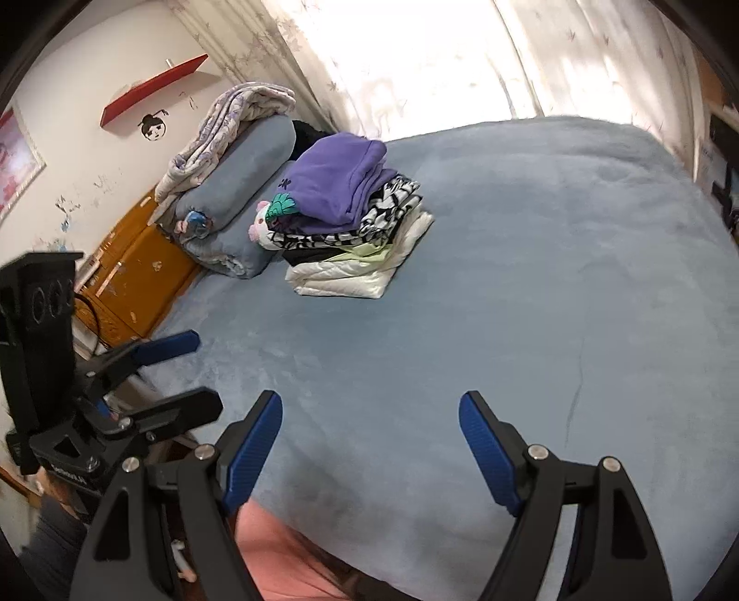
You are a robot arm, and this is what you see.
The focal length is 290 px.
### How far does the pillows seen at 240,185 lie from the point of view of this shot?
I'd say 0.832 m.

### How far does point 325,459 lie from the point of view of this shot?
I'd say 0.419 m.

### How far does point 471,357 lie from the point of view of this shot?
I'd say 0.420 m.

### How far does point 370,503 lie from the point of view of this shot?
I'd say 0.345 m.

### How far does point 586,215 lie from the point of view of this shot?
I'd say 0.463 m.

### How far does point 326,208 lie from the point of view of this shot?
I'd say 0.534 m.

